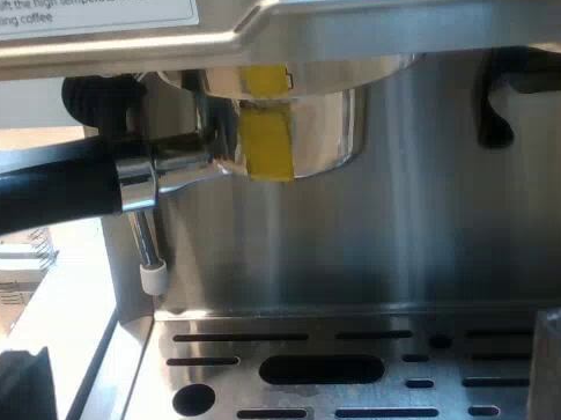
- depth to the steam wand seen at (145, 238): 33.0 centimeters
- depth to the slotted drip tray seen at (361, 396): 30.1 centimeters
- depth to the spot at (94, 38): 17.4 centimeters
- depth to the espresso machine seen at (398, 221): 32.6 centimeters
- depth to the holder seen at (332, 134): 23.2 centimeters
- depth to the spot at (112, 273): 35.3 centimeters
